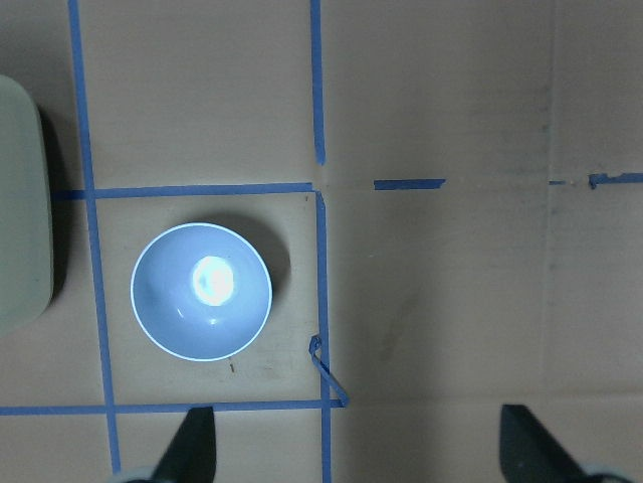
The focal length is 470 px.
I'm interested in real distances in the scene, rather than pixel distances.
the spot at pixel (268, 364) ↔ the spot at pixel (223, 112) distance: 10.6 inches.
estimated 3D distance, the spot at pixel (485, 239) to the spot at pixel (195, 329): 12.4 inches.
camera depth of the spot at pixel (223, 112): 18.4 inches.
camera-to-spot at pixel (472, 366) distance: 19.9 inches.
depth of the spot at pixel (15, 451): 20.4 inches.
